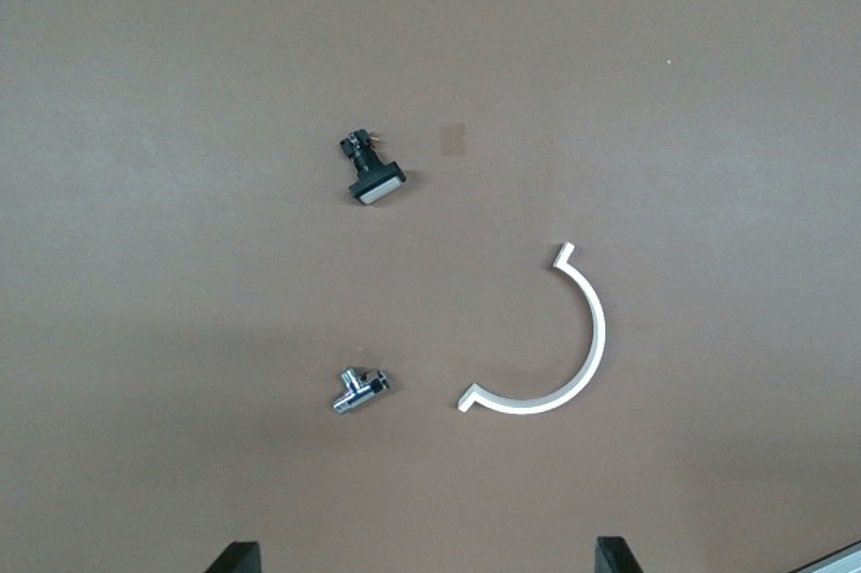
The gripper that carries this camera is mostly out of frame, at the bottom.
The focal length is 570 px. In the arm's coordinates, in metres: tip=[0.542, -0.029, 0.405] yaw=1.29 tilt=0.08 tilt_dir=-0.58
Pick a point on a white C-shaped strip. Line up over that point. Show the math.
White C-shaped strip: pixel (477, 393)
Where the gripper would land: (465, 333)
Gap right in the image ≈ 0.010 m
Gap up in the image ≈ -0.061 m
Image right, in the arm's axes = (cos(yaw), sin(yaw)) = (cos(1.29), sin(1.29)) = (0.277, 0.961)
Image up, in the arm's axes = (-sin(yaw), cos(yaw)) = (-0.961, 0.277)
Move = gap right × image right + gap up × image up = 0.010 × (0.277, 0.961) + (-0.061) × (-0.961, 0.277) = (0.061, -0.007) m
Target = tip + move = (0.542, -0.029) + (0.061, -0.007) = (0.603, -0.036) m
Length of the move = √(0.061² + (-0.007)²) = 0.061 m
Lined up before the move (within 0.02 m)? 0.061 ≥ 0.02, so no
